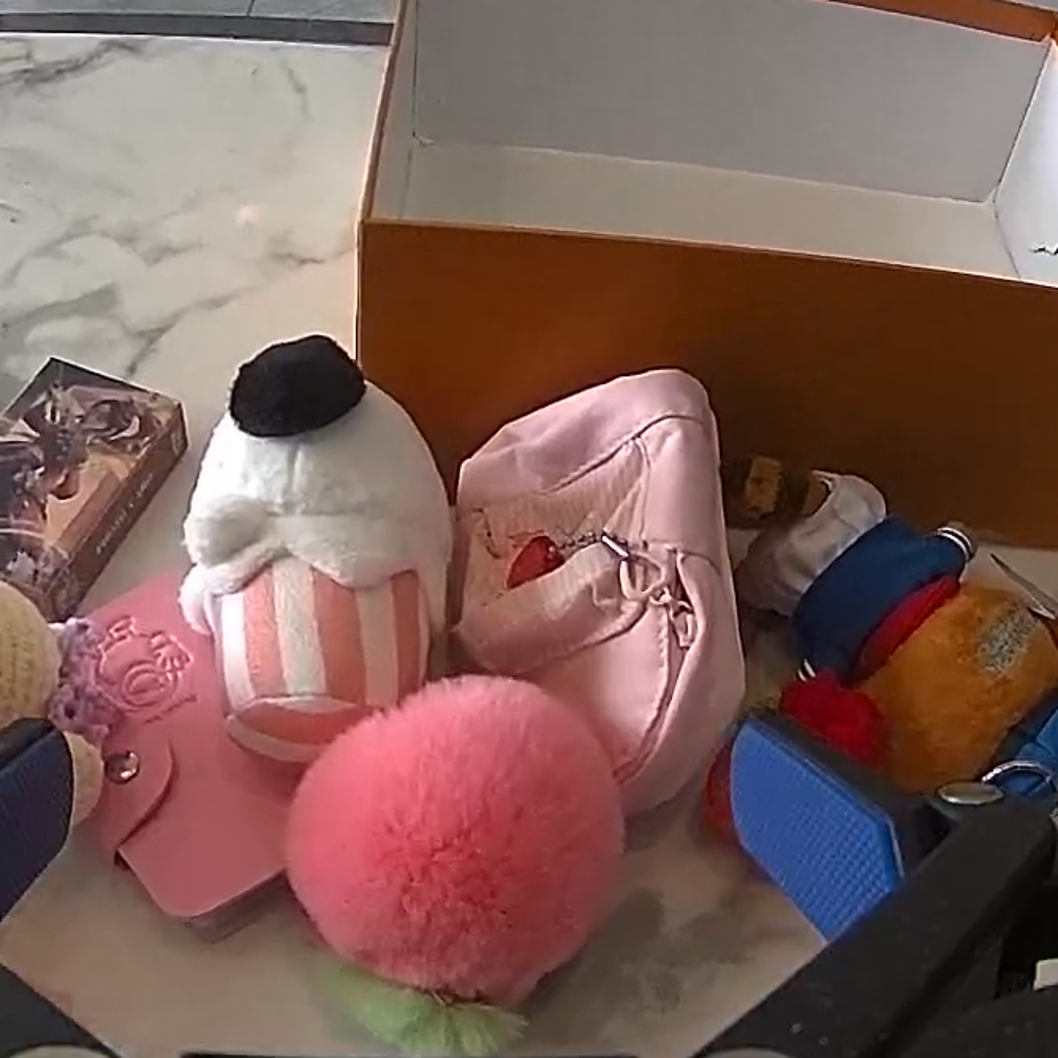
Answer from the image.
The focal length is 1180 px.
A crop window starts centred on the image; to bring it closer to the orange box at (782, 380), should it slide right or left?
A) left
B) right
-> B) right
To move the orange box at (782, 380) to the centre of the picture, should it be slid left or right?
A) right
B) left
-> B) left
